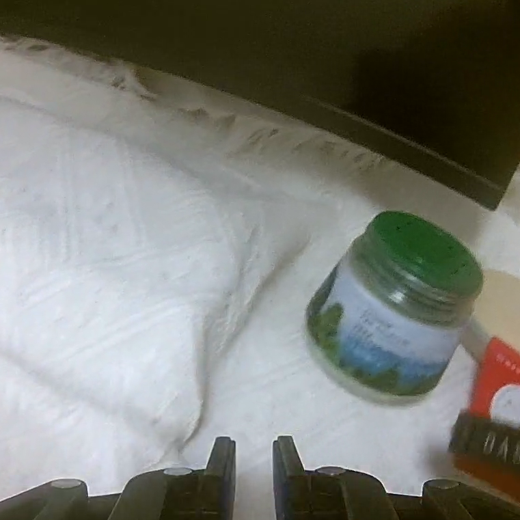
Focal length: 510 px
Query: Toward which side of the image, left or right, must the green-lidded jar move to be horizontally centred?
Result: left
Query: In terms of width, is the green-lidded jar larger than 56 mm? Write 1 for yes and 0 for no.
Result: 1
